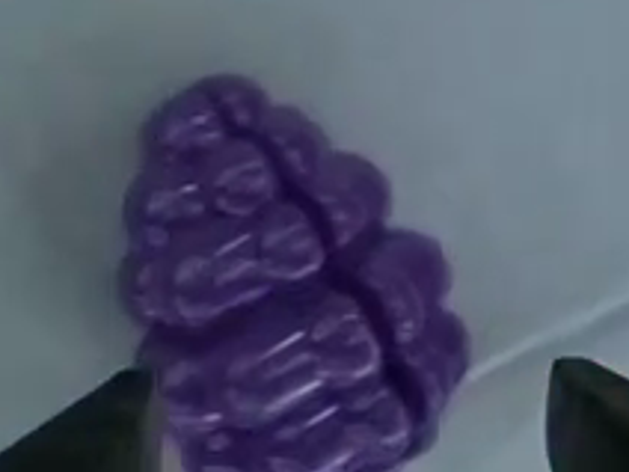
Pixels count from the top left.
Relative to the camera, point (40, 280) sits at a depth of 0.160 m.
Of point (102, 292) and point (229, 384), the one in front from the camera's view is point (229, 384).
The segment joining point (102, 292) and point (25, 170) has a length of 0.025 m.
